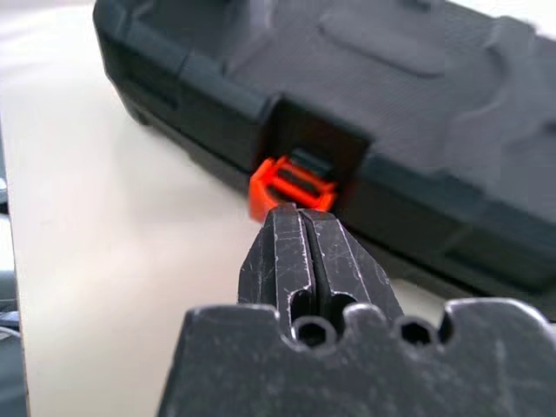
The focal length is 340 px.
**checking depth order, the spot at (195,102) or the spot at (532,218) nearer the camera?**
the spot at (532,218)

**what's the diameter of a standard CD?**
120 mm

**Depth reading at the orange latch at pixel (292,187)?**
about 5.0in

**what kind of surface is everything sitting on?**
It's a plain, smooth, off-white tabletop.

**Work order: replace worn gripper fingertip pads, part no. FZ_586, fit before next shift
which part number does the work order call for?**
FZ_586

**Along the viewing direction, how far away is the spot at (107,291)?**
about 5.6in

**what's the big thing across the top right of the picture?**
a black hard plastic case

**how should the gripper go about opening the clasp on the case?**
Hook its free edge gently and pull it outward without forcing it, while keeping the case steady.

